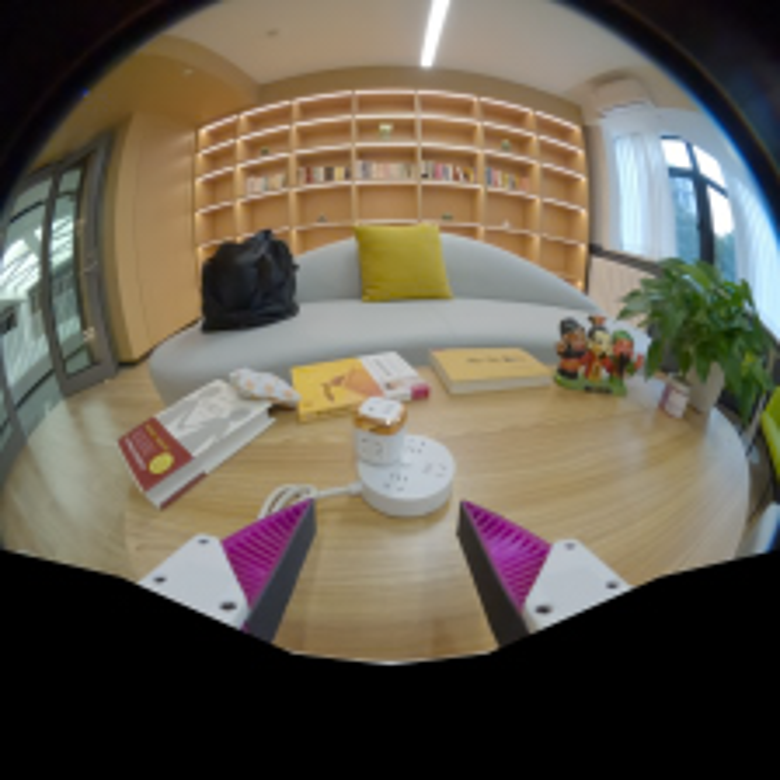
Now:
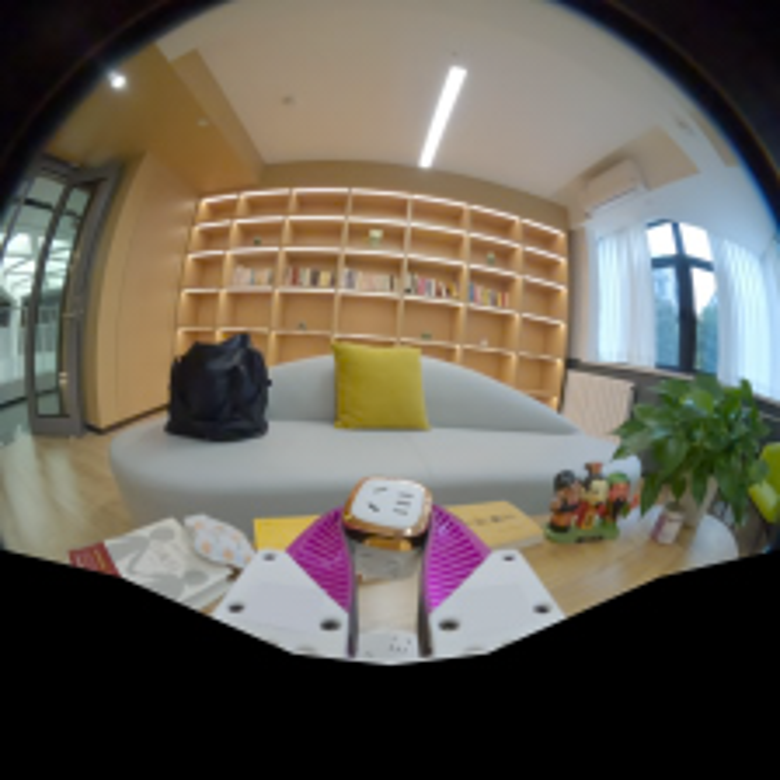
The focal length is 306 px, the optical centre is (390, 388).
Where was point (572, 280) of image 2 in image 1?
[591, 171]
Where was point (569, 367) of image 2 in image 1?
[592, 252]
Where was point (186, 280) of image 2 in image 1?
[198, 202]
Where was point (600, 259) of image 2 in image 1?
[618, 156]
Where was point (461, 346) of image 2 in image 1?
[484, 228]
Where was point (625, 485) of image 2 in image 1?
[628, 343]
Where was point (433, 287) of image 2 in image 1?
[450, 172]
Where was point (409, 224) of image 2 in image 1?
[418, 116]
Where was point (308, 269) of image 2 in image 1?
[321, 167]
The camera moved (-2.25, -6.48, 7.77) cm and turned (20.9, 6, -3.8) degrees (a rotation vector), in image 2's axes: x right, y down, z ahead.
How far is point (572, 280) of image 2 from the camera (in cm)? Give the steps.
Same point in image 1: (591, 171)
Lens distortion: too large to triangulate
Depth ≈ 274.5 cm
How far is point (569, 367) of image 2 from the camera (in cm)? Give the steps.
Same point in image 1: (592, 252)
Lens distortion: too large to triangulate
Depth ≈ 286.5 cm
